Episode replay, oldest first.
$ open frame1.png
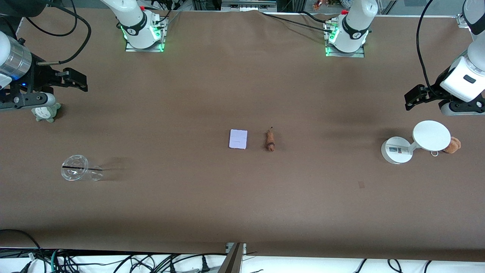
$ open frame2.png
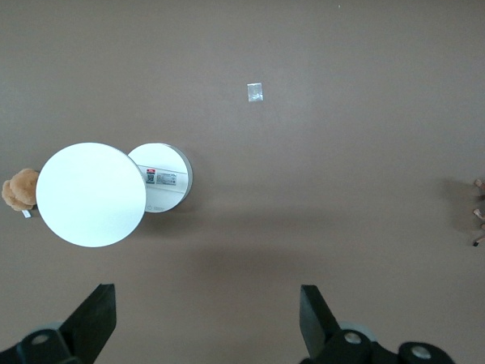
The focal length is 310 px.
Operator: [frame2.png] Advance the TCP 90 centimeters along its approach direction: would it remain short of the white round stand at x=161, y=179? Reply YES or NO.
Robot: NO.
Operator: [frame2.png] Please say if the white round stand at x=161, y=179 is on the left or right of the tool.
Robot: To line up with the white round stand at x=161, y=179, the gripper must shift left.
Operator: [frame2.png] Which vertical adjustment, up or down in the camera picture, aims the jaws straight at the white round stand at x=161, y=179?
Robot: In the camera picture, the jaws need to travel toward the white round stand at x=161, y=179 by going up.
